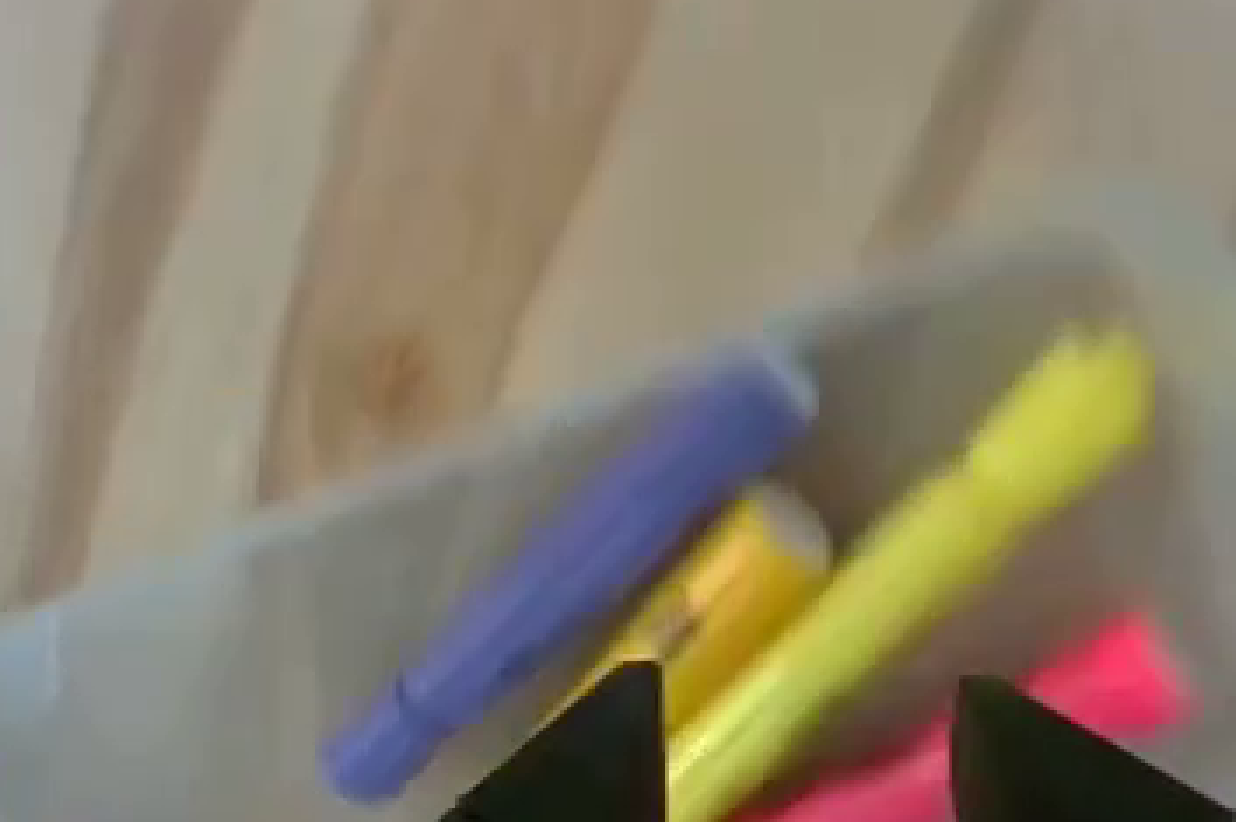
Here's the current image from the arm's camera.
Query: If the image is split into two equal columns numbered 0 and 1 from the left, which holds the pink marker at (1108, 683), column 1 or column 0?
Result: column 1
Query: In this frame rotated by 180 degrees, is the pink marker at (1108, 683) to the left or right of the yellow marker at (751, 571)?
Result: left
